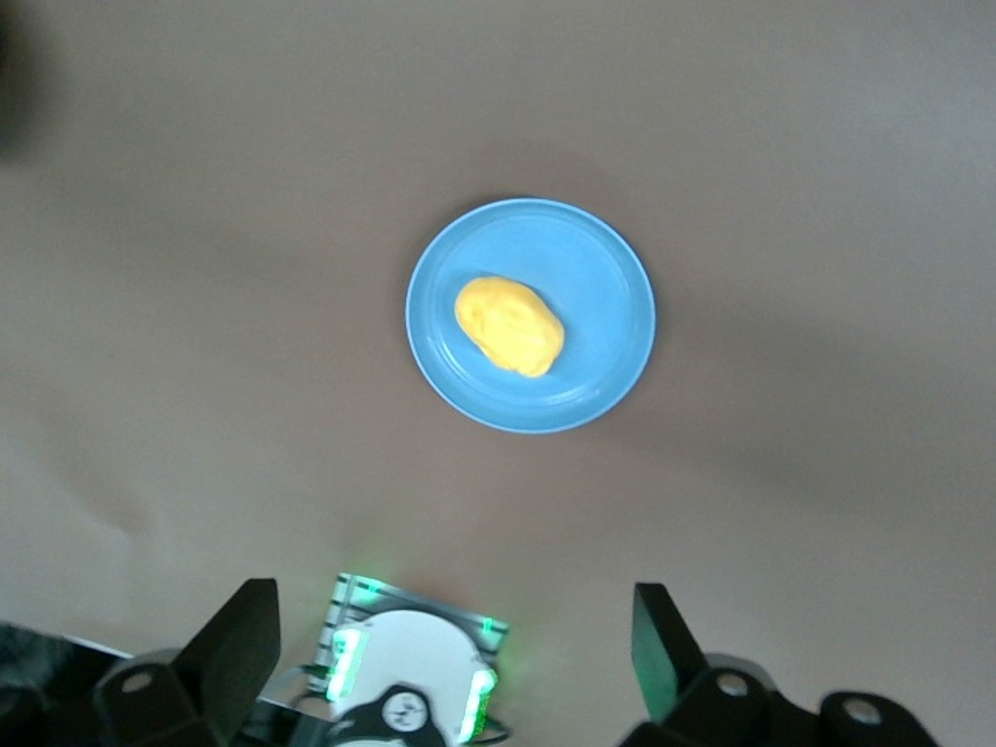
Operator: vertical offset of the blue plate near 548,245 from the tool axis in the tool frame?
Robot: It's 0.124 metres up.
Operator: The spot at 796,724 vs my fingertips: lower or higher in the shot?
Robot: The spot at 796,724 is lower in the shot.
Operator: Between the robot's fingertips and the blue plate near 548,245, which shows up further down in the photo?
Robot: The robot's fingertips are further down in the photo.
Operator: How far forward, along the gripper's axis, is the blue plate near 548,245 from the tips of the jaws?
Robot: The blue plate near 548,245: 0.314 metres.
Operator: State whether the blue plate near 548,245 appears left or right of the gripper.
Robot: Right, judging by the image.
